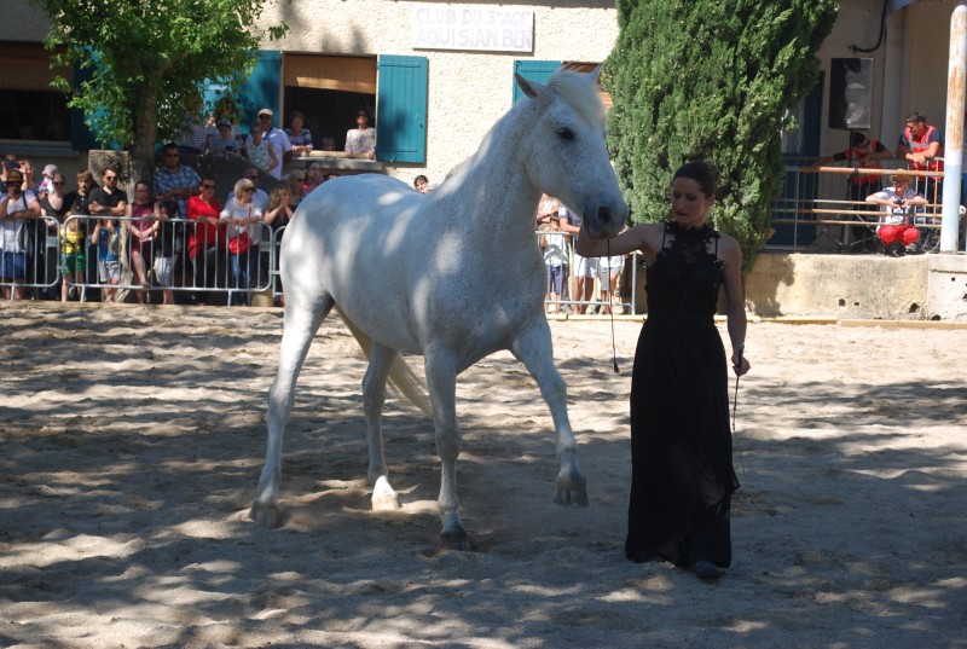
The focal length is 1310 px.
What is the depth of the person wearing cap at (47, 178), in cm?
1539.8
